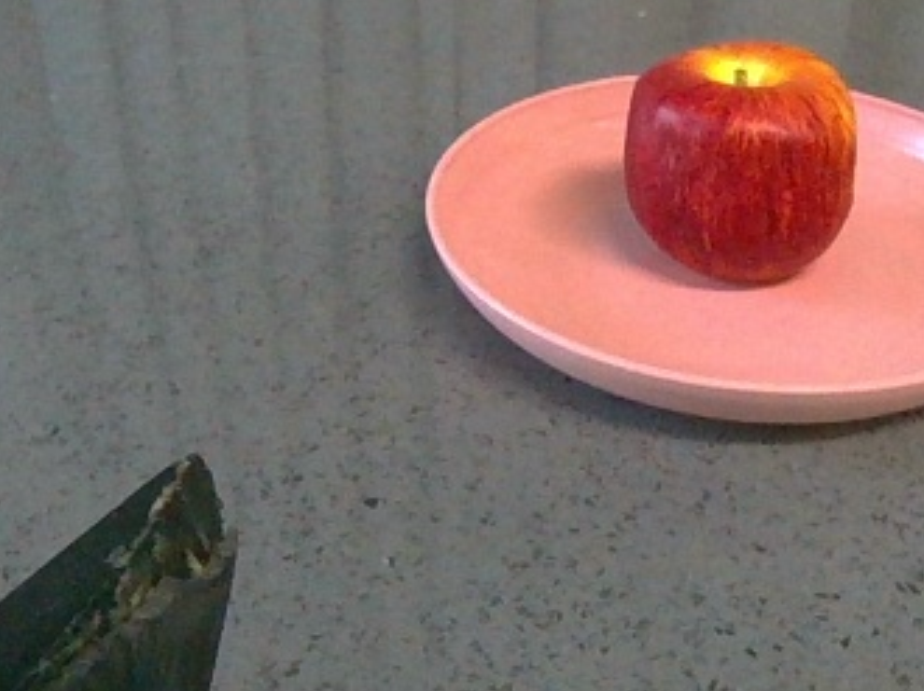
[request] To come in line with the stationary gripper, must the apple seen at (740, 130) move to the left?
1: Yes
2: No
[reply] 1
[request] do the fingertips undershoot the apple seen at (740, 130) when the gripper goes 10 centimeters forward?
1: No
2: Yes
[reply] 2
